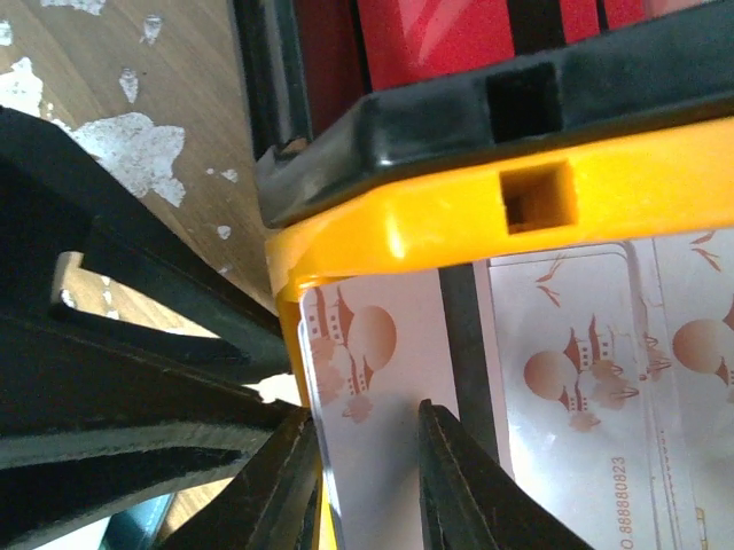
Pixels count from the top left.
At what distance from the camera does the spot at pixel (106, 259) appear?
approx. 9.0 cm

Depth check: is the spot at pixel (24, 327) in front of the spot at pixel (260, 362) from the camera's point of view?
yes

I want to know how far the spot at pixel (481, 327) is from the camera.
approx. 10.7 cm

